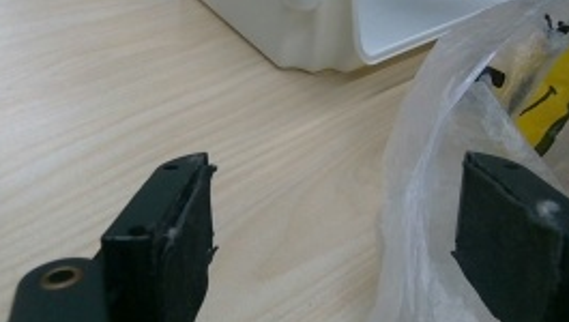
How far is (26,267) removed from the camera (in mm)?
195

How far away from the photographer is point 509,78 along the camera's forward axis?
0.181 m

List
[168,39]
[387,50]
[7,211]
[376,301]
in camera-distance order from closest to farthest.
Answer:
1. [376,301]
2. [7,211]
3. [387,50]
4. [168,39]

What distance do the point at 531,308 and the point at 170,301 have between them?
0.059 metres

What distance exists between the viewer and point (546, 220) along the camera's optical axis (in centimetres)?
7.3

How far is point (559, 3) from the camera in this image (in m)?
0.183

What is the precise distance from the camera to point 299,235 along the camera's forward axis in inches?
8.37

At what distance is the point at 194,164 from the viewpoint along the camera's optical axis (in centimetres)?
9.6

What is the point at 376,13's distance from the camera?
359mm

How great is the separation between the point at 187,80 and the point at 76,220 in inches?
4.49

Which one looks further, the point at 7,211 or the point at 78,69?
the point at 78,69

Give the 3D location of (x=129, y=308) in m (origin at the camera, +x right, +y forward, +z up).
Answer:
(-0.023, 0.071, -0.022)

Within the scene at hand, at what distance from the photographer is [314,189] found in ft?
0.762

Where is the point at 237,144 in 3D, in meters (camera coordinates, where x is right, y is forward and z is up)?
(-0.025, 0.252, 0.009)

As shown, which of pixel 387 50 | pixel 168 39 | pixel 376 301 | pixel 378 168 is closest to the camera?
pixel 376 301

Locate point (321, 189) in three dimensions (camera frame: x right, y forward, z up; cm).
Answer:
(1.8, 23.2, -1.4)

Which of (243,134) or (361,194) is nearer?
(361,194)

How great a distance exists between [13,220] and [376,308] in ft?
0.533

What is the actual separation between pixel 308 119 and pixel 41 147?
0.142 meters

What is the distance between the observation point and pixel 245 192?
0.752ft

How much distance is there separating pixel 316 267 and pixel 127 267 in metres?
0.141

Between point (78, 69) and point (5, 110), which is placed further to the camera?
point (78, 69)

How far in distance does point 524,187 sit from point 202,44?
0.270 m
